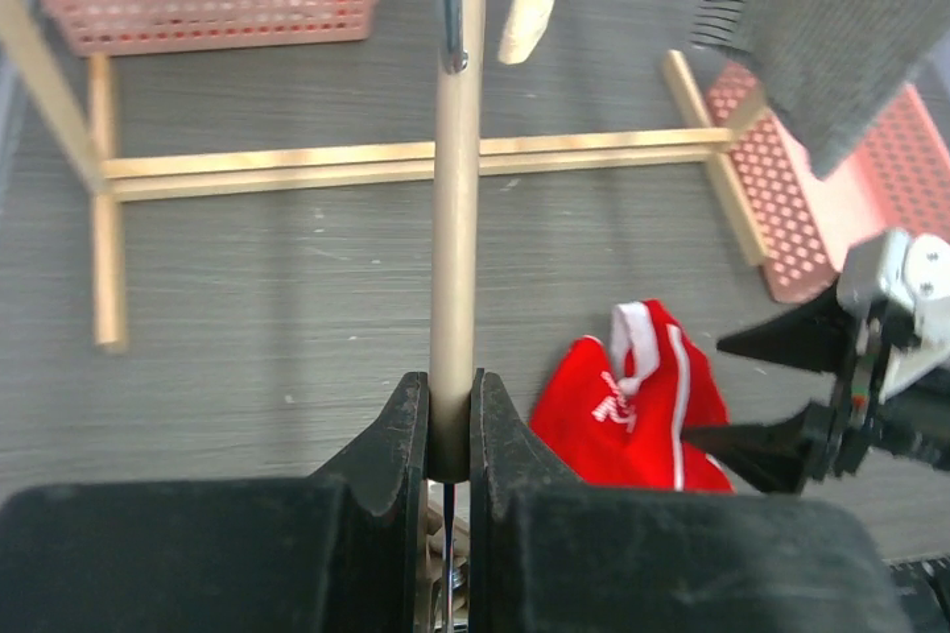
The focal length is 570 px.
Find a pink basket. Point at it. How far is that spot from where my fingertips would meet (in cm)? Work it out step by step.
Where the fingertips would meet: at (442, 388), depth ≈ 14.9 cm
Pink basket: at (116, 27), depth ≈ 48.4 cm
Ahead = object depth - fingertip depth = 48.4 - 14.9 = 33.5 cm
Right of the fingertips ≈ -28.5 cm
Down from the fingertips ≈ -27.0 cm
Distance = √(ahead² + right² + down²) = √(33.5² + (-28.5)² + (-27.0)²) = 51.6 cm
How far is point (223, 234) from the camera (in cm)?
47.3
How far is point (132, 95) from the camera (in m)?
0.50
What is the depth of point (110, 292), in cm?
41.2
